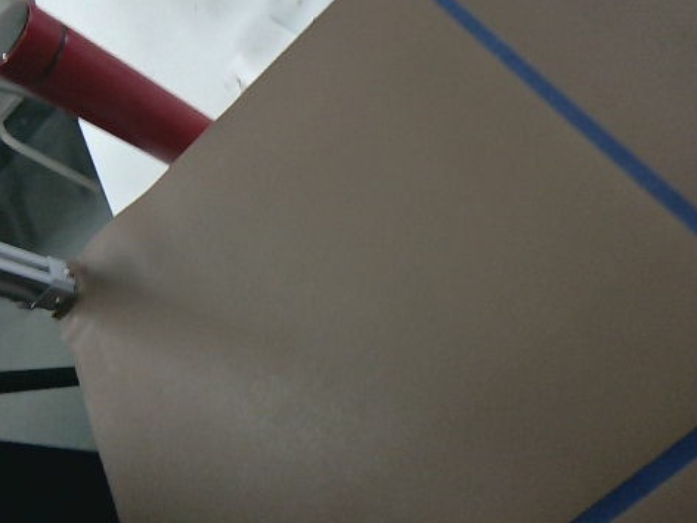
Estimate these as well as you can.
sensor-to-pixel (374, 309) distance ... 16.2 inches
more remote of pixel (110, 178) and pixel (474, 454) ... pixel (110, 178)
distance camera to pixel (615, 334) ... 13.1 inches
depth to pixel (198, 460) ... 17.4 inches
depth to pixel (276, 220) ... 18.8 inches
